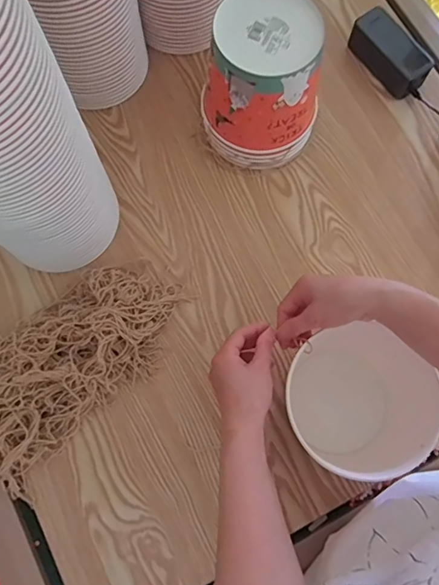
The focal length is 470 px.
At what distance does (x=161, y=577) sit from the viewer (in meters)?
0.557

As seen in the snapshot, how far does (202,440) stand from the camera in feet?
1.955

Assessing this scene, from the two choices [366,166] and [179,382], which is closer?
[179,382]

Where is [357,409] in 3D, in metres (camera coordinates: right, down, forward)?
(0.182, 0.154, 0.609)

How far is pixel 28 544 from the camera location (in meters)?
0.572

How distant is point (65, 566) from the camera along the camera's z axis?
56.1cm

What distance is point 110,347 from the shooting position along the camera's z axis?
1.889ft

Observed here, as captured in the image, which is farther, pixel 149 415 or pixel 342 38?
pixel 342 38

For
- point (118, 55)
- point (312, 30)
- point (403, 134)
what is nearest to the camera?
point (312, 30)

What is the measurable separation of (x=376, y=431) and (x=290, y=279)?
0.230 meters

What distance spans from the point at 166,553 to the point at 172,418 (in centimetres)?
15.8

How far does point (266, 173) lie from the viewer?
694 millimetres

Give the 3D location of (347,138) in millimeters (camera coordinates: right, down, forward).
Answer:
(194, -234, 709)

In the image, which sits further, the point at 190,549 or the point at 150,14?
the point at 150,14

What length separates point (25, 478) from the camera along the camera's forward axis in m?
0.579

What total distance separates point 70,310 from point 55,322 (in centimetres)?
2.3

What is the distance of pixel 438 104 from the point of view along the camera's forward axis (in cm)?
71.1

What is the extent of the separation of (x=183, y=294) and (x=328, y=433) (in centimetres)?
26.4

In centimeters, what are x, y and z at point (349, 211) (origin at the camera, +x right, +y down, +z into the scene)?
(19.0, -11.8, 68.2)

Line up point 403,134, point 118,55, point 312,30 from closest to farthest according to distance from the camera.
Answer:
point 312,30
point 118,55
point 403,134

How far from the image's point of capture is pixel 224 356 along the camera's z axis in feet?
1.565

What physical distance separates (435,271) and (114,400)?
0.476m

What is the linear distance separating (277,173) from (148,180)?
189mm
